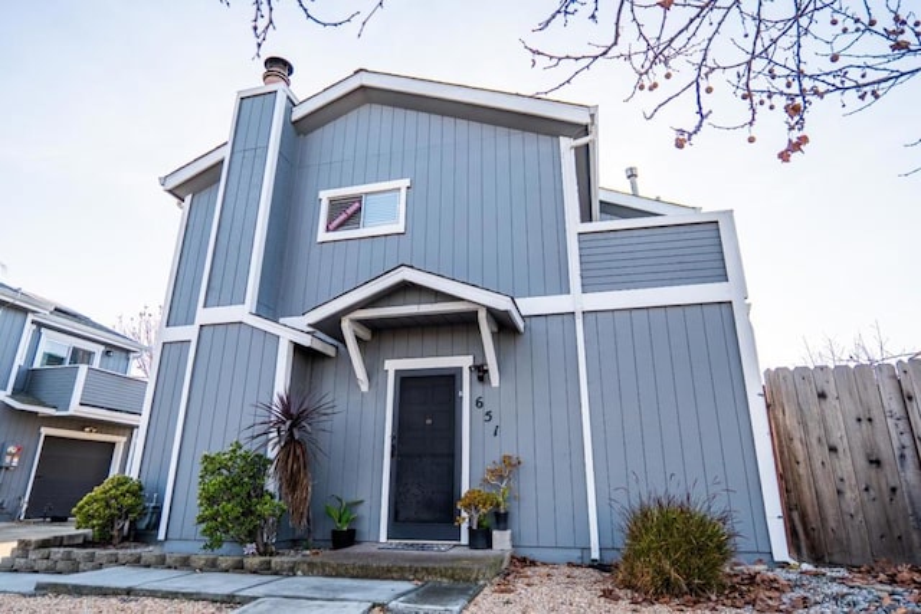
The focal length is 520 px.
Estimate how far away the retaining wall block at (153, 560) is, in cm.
496.9
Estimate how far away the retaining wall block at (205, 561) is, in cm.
488.7
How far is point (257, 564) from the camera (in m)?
4.75
